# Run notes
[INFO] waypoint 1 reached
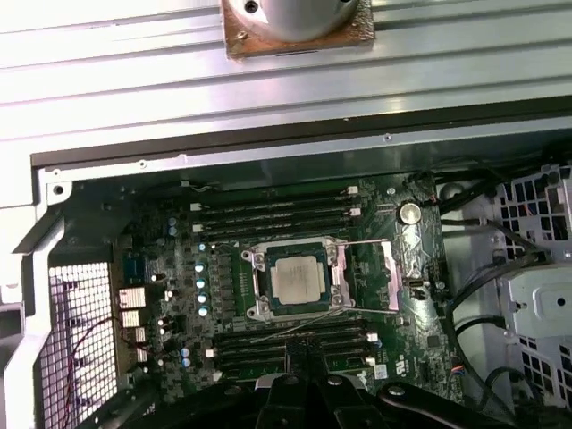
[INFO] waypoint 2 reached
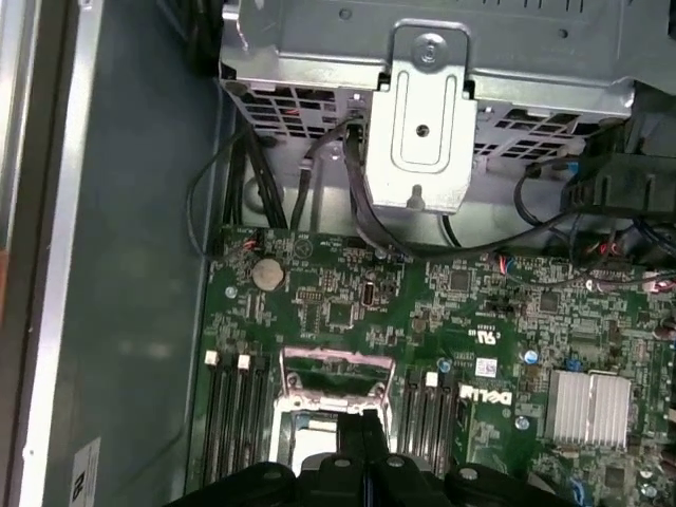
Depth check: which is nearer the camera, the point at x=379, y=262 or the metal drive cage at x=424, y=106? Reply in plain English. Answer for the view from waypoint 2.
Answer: The metal drive cage at x=424, y=106.
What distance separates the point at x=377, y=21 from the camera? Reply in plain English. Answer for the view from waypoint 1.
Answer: Roughly 37.8 cm from the viewpoint.
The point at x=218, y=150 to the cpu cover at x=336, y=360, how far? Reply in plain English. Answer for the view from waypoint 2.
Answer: Estimated: 15.6 cm.
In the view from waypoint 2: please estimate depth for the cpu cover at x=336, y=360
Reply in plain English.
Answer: Somewhere near 27.0 cm.
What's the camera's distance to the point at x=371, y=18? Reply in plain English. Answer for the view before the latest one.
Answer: 36.7 cm.
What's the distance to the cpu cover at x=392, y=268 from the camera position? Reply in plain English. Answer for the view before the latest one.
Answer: Looks like 33.9 cm.
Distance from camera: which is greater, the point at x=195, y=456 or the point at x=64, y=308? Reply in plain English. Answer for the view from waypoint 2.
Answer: Looks like the point at x=195, y=456.
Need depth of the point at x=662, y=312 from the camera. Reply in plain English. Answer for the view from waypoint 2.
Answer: Estimated at 26.4 cm.
